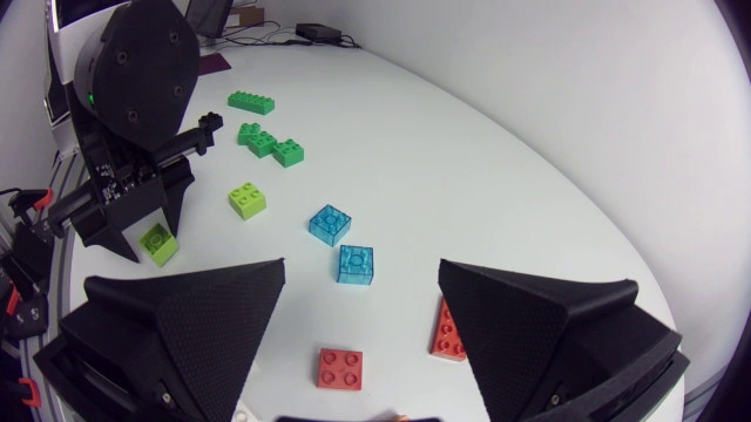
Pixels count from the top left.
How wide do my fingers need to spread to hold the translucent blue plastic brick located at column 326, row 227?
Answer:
I'd estimate 0.033 metres.
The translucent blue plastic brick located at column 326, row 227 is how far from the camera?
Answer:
Estimated at 0.261 metres.
